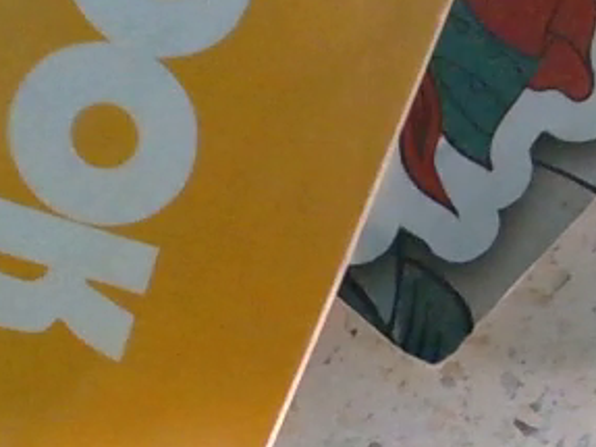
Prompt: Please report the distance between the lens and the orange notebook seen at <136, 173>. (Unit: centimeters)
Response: Roughly 8.5 cm.

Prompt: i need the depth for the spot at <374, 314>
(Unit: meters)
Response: Roughly 0.089 m.

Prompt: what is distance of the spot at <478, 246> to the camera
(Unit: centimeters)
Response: Roughly 9.1 cm.

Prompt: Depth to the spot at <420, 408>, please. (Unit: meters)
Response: Roughly 0.103 m.

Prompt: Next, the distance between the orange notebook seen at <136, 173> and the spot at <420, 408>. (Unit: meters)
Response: Roughly 0.047 m.

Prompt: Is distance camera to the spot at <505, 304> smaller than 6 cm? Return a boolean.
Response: False

